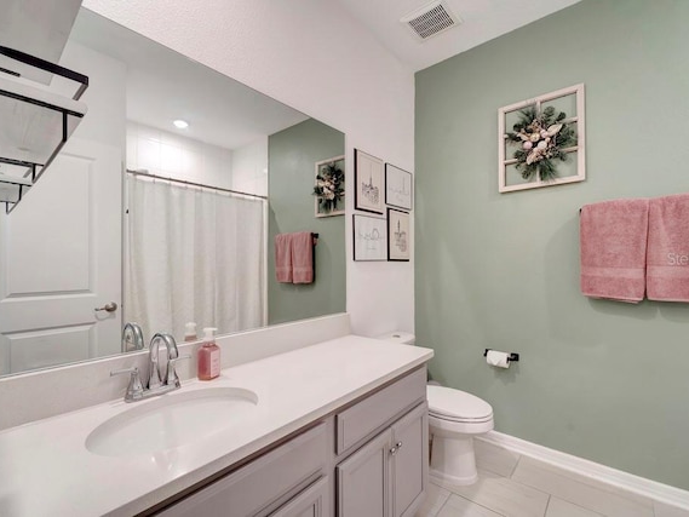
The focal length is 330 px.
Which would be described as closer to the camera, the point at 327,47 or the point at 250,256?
the point at 250,256

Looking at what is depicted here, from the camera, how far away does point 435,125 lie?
2.48 metres

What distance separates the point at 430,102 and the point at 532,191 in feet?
3.44

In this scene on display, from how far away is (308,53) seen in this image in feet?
5.60

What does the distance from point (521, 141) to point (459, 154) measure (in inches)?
16.2

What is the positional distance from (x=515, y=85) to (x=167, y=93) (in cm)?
205

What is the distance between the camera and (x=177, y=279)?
4.06ft

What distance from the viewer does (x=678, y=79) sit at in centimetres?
162

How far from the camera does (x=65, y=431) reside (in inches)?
32.7

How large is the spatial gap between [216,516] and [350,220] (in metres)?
1.51

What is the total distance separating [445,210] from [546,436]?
62.9 inches

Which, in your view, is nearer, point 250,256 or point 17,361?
point 17,361

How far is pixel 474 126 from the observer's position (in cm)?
228

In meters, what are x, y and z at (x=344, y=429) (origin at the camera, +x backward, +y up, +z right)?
(-1.05, -0.55, 0.00)

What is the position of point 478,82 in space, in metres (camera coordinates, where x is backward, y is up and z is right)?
(-2.27, 1.22, 0.94)

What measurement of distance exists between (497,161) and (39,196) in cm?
230

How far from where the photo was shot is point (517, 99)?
6.90 ft

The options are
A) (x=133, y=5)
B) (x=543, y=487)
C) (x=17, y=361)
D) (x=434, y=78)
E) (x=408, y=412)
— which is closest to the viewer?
(x=17, y=361)

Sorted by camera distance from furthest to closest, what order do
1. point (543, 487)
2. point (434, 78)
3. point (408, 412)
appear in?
1. point (434, 78)
2. point (543, 487)
3. point (408, 412)

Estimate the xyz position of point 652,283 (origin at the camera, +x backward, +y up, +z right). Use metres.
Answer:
(-1.60, -0.13, 1.53)

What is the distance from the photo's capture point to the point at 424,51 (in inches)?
92.1

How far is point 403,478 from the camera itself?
1.35 m

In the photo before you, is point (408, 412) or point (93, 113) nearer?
point (93, 113)
